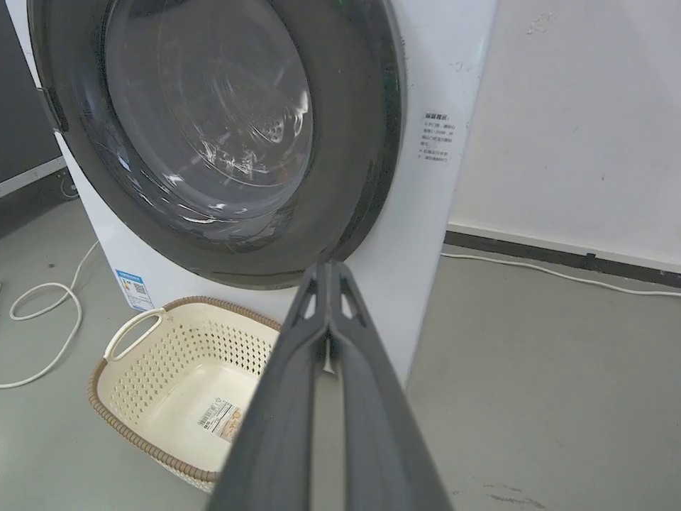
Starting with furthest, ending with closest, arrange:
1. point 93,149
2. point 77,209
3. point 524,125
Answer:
1. point 77,209
2. point 524,125
3. point 93,149

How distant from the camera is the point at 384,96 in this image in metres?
0.302

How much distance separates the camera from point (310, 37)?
0.312 m

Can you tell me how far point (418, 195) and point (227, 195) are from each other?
0.930 feet

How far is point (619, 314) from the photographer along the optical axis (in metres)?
0.814

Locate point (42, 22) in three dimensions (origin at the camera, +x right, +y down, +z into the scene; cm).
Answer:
(-36.4, -28.6, 38.0)

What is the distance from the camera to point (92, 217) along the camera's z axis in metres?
0.600

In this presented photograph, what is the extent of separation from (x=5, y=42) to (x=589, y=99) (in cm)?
147.5

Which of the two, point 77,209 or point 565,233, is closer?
point 565,233

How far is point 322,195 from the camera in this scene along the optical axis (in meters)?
0.391

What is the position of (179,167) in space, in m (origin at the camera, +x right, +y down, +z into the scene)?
(-0.247, -0.136, 0.515)

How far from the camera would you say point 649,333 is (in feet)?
2.536

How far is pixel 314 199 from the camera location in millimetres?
400

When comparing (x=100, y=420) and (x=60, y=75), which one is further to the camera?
(x=100, y=420)

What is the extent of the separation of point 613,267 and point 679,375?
0.973 feet

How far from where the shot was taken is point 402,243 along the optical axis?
0.428 metres

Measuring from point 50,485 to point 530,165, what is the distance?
3.657ft

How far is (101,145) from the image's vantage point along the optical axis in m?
0.463

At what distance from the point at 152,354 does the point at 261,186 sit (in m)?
0.355

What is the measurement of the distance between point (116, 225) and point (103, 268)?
40.3 centimetres

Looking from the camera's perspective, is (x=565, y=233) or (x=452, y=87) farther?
(x=565, y=233)

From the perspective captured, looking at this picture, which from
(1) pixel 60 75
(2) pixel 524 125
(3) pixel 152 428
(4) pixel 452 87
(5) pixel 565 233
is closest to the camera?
(4) pixel 452 87

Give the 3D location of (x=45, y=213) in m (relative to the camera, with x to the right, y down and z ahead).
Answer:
(-1.040, -0.149, 1.130)
